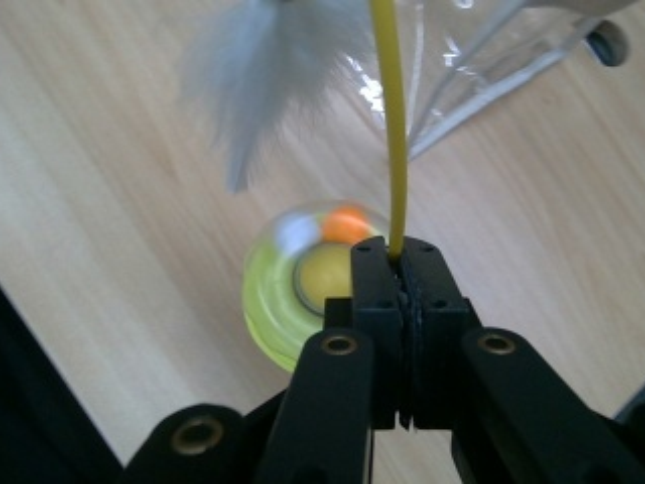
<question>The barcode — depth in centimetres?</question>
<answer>The camera can't see the barcode from here.</answer>
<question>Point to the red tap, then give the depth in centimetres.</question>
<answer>I can't find the red tap in this picture.</answer>
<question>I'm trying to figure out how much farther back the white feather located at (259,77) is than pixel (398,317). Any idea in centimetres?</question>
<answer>It's 24.8 centimetres deeper.</answer>
